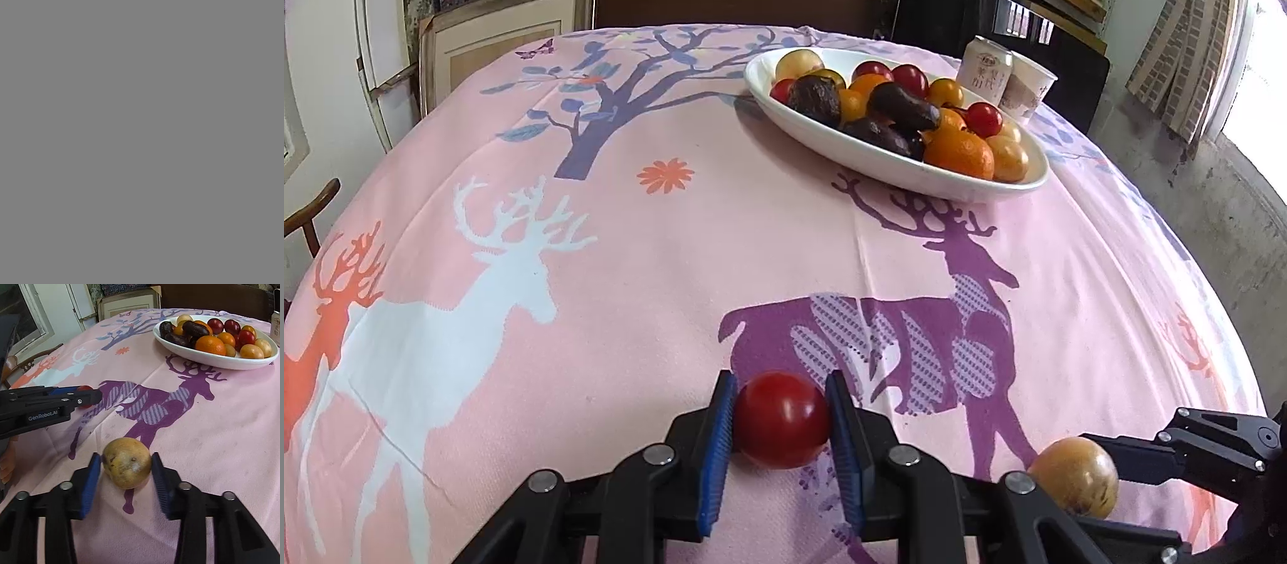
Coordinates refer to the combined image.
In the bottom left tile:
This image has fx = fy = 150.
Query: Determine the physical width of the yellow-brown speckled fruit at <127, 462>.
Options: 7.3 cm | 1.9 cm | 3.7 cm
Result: 3.7 cm
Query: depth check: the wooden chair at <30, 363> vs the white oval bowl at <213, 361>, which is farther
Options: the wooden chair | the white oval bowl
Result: the wooden chair
